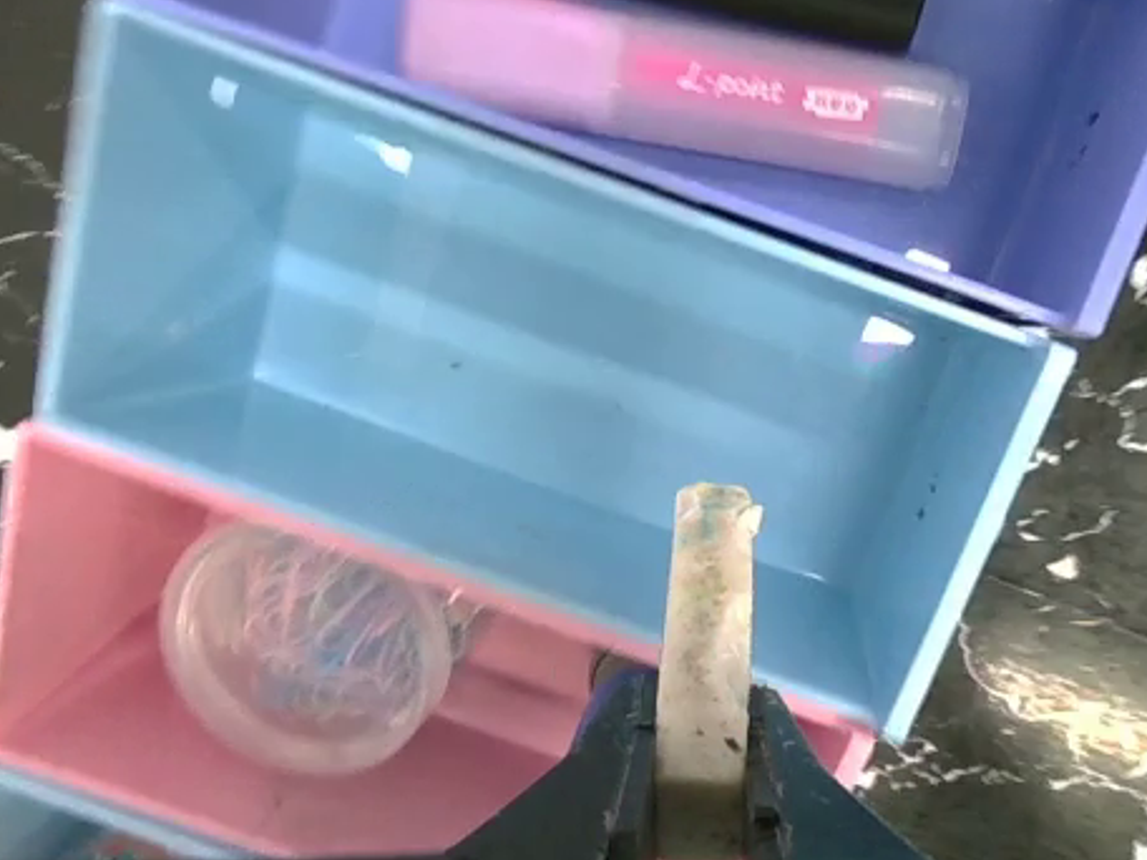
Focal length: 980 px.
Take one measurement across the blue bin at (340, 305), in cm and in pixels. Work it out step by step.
True span: about 16.5 cm
Edges: (66, 210), (989, 542)
Apparent span = sqrt((989 - 66)^2 + (542 - 210)^2) = 981 px
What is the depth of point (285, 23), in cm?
19.7
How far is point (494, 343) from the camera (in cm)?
23.3
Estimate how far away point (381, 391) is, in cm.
23.7
